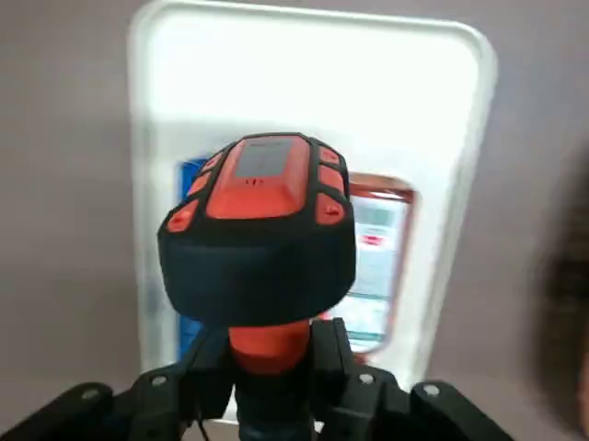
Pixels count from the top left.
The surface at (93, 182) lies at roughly 306 millimetres from the camera.
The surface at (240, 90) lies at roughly 275 millimetres from the camera.
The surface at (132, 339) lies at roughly 349 millimetres from the camera.
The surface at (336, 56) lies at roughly 263 millimetres from the camera.
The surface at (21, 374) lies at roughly 372 millimetres from the camera.
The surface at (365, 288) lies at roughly 250 millimetres from the camera.
